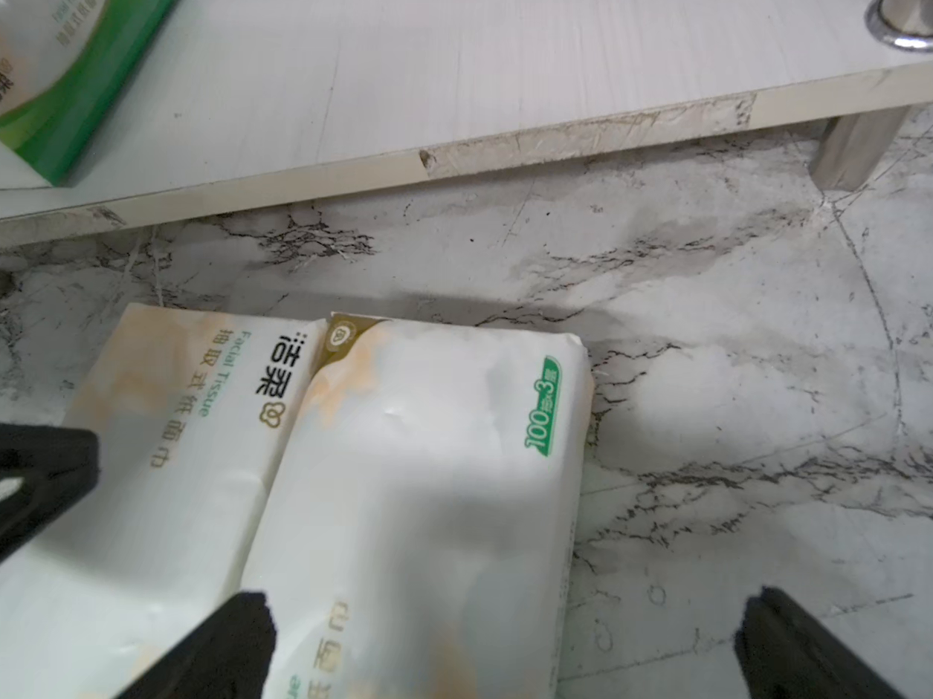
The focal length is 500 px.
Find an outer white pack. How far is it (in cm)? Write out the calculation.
Pixel: (412, 550)
Edge pixels: (251, 547), (566, 587)
Apparent size = √((566 - 251)² + (587 - 547)²) = 318 px
Physical size ≈ 8.9 cm
Distance from the camera = focal length × physical size / apparent size = 500 × 8.9 / 318 = 14.0 cm
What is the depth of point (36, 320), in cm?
28.5
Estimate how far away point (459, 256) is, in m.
0.245
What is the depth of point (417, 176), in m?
0.196
